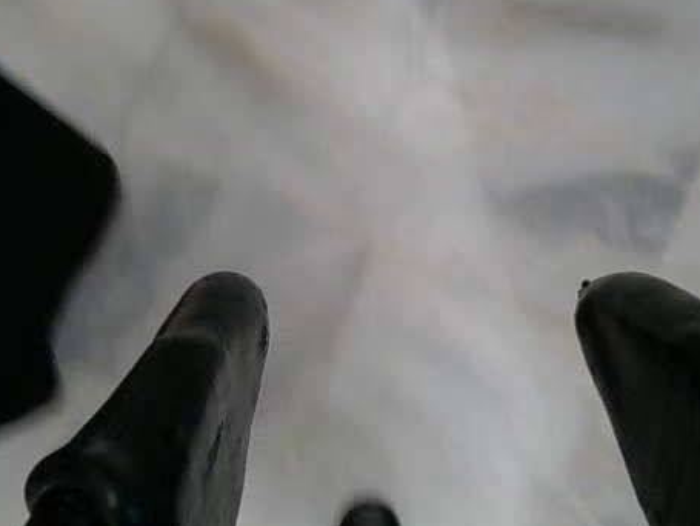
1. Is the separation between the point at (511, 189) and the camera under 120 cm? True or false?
True
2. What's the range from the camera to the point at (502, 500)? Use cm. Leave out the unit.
64.0
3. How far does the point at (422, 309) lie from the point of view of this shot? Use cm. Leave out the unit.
66.2
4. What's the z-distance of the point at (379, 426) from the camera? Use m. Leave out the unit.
0.645
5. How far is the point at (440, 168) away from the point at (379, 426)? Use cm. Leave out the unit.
28.6
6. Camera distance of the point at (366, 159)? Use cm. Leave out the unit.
69.6
